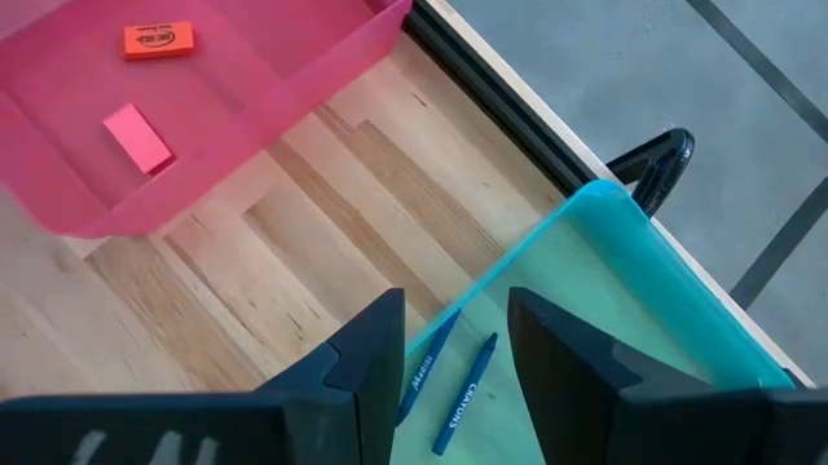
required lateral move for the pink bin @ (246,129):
left
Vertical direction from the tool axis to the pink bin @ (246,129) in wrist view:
up
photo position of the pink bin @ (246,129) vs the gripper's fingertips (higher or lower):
higher
